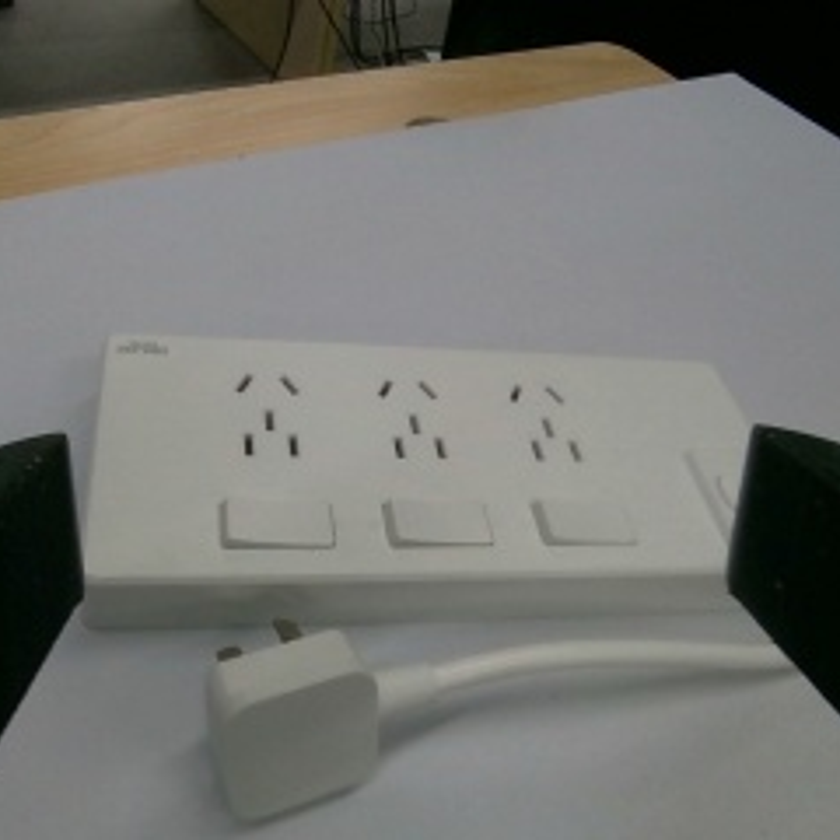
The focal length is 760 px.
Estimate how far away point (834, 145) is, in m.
0.496
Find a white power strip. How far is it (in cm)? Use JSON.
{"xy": [334, 481], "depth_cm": 20.9}
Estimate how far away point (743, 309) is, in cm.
34.4
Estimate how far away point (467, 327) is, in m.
0.302
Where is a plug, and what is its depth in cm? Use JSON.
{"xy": [292, 691], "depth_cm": 15.6}
